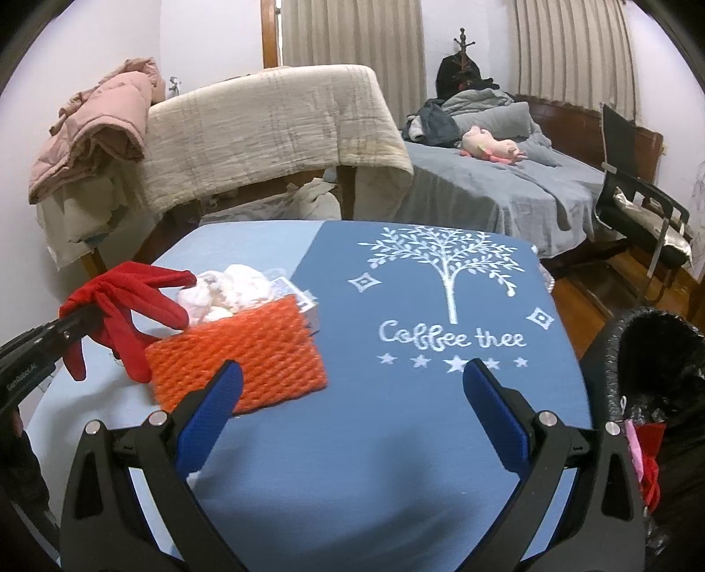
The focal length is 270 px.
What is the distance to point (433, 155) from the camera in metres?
1.085

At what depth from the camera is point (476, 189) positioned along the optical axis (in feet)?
2.438

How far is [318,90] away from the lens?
49.9 centimetres

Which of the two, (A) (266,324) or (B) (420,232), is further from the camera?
(B) (420,232)

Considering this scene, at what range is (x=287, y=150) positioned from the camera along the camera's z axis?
1.849 ft

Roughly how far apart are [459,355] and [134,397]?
0.291m

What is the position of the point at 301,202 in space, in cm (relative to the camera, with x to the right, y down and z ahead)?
(-37.6, -61.8, 184.8)

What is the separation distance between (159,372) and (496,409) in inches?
7.93

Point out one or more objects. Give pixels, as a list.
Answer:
- coat stand [463, 44]

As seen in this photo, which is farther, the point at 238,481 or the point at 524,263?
the point at 524,263

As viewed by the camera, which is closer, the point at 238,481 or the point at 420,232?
the point at 238,481

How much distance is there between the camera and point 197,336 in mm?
162

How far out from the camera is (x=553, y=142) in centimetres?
183.9

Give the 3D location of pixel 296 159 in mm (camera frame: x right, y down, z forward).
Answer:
(-138, -308, 583)

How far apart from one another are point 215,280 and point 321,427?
0.129 meters

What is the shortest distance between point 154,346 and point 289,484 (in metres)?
0.131

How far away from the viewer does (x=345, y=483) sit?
0.432ft

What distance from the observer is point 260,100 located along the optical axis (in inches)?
18.65
